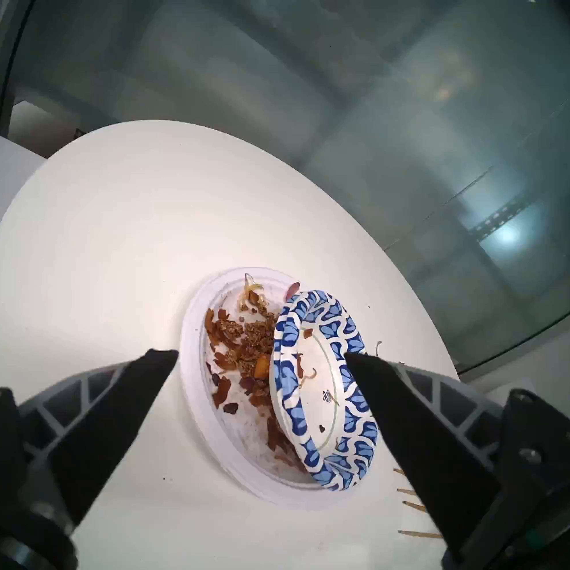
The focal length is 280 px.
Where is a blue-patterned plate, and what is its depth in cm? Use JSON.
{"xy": [321, 410], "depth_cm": 29.3}
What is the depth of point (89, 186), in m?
0.28
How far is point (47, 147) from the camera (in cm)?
85.1
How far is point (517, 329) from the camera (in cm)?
135.7
